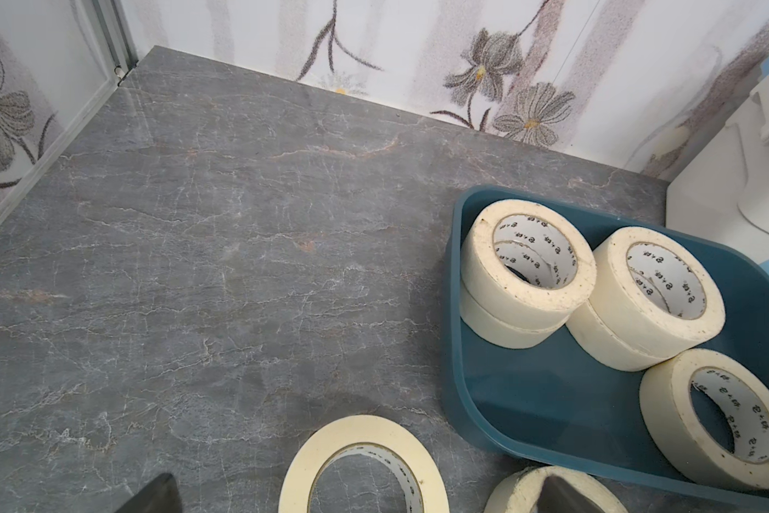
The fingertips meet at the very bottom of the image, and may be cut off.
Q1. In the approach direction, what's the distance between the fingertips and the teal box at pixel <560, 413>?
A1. 19.2 centimeters

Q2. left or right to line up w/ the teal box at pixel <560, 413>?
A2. right

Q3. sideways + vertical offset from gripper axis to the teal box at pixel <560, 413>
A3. right by 19.0 centimeters / down by 16.3 centimeters

